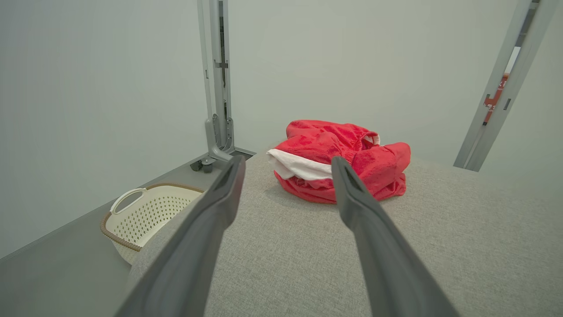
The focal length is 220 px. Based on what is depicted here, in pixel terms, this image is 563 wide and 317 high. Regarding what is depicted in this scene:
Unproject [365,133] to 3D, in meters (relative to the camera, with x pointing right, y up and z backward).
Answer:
(0.159, 0.035, -0.414)

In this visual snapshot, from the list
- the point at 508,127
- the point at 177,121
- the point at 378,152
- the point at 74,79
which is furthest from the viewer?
the point at 177,121

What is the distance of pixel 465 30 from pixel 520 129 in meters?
0.339

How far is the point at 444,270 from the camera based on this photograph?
238 millimetres

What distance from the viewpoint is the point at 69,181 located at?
0.596 metres

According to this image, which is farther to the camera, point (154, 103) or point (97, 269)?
point (154, 103)

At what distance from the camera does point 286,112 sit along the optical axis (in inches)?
37.63

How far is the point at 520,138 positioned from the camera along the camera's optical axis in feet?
2.037

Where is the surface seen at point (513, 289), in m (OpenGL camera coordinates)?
(0.250, -0.150, -0.216)

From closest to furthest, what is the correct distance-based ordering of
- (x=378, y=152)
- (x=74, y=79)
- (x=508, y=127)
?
1. (x=378, y=152)
2. (x=74, y=79)
3. (x=508, y=127)

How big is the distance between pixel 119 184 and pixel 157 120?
0.840 feet

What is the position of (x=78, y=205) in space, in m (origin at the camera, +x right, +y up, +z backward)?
(-0.621, -0.165, -0.626)

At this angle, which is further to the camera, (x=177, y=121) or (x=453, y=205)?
(x=177, y=121)

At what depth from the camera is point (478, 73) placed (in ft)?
2.038

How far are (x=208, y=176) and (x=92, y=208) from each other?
0.464 meters

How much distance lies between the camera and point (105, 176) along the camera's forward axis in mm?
677

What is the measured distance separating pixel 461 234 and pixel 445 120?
56.1 centimetres

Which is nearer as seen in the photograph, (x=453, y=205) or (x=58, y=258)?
(x=453, y=205)

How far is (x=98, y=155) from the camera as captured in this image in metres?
0.648

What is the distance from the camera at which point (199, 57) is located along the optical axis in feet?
2.944

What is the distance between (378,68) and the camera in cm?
73.9

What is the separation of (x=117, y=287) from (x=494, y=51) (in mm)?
1225

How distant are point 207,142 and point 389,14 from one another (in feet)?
2.946
